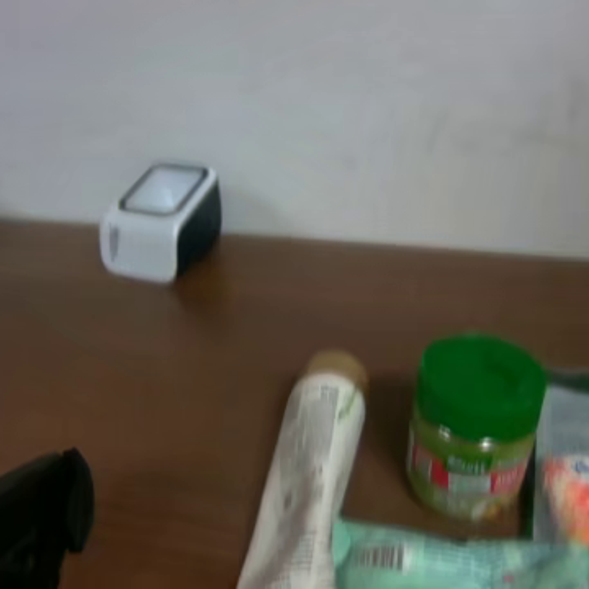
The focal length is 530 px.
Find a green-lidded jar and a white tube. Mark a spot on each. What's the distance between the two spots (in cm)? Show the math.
Green-lidded jar: at (483, 382), depth ~ 26.9 cm
White tube: at (287, 558), depth ~ 23.4 cm
Gap in the image plane ~ 12.0 cm
Depth gap = 26.9 - 23.4 = 3.5 cm
Distance = sqrt(gap in the image plane**2 + depth gap**2) = sqrt(12.0**2 + 3.5**2) = 12.5 cm
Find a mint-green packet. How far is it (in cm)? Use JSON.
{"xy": [385, 557], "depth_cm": 24.3}
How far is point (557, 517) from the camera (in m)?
0.27
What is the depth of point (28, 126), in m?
0.63
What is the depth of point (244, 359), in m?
0.42
